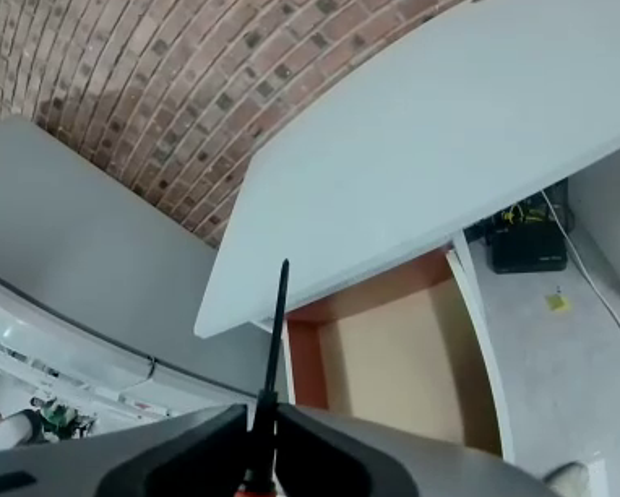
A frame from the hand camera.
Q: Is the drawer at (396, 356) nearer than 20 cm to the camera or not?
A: no
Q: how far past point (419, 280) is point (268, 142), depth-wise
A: About 34.7 cm further away.
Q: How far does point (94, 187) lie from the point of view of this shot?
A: The depth is 58.1 cm.
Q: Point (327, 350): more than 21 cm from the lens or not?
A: yes
